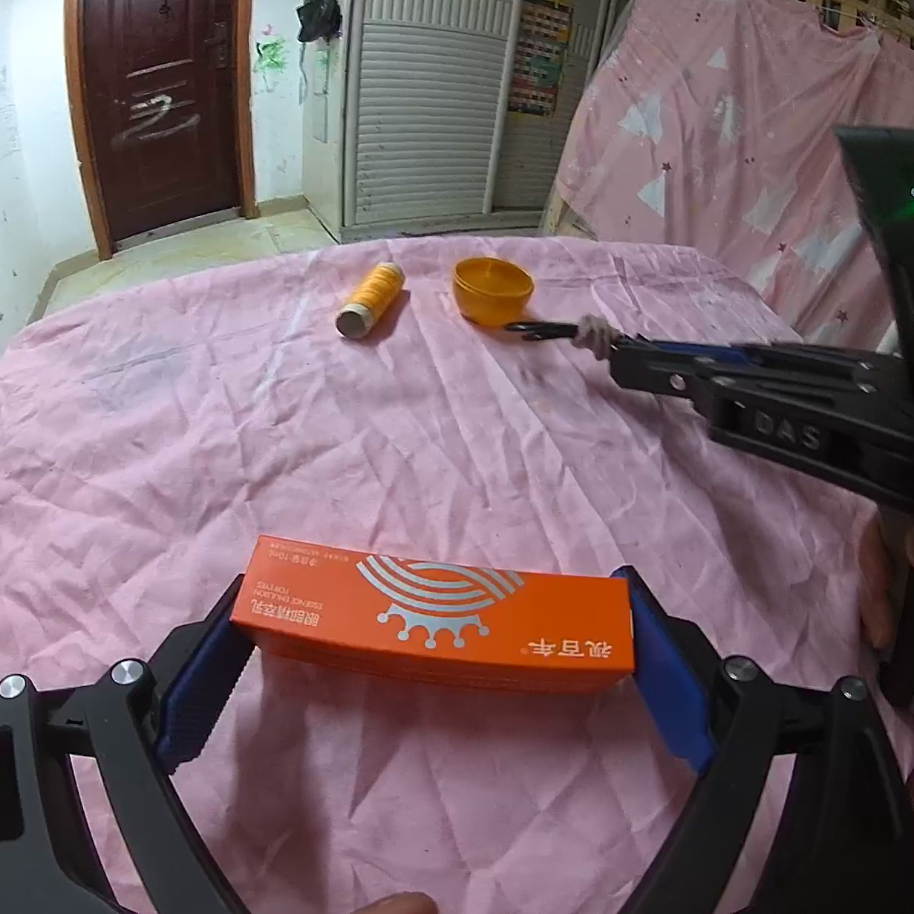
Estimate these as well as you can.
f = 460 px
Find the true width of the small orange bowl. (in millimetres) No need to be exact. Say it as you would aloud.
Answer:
Thirty-eight millimetres
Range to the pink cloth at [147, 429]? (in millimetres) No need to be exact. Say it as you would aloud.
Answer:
One hundred fifty-seven millimetres
